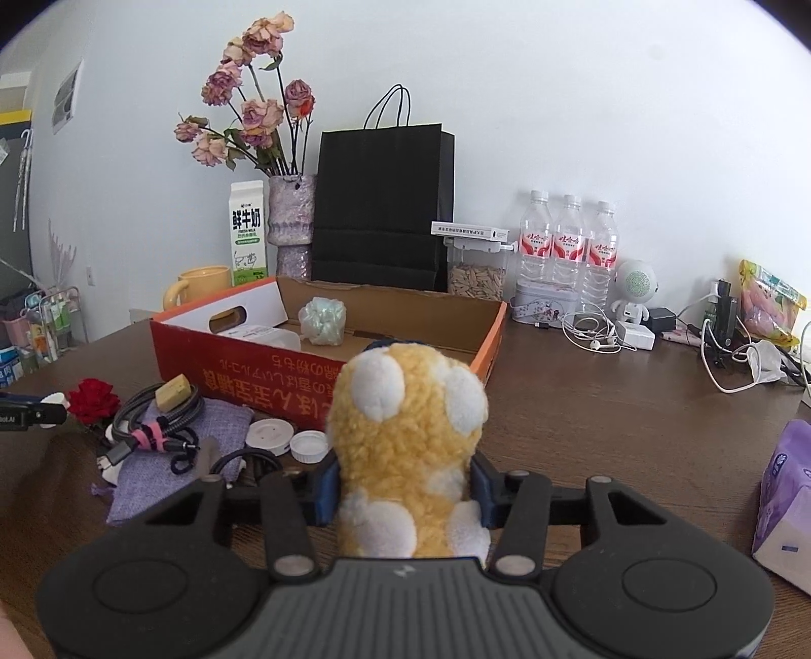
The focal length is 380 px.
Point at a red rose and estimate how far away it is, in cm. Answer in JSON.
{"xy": [94, 403], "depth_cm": 25.9}
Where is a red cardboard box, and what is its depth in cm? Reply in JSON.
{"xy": [288, 385], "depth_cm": 27.8}
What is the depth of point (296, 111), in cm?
54.4
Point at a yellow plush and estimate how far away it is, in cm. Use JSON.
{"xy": [409, 408], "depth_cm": 10.7}
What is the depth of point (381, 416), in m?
0.107
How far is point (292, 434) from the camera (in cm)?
27.5
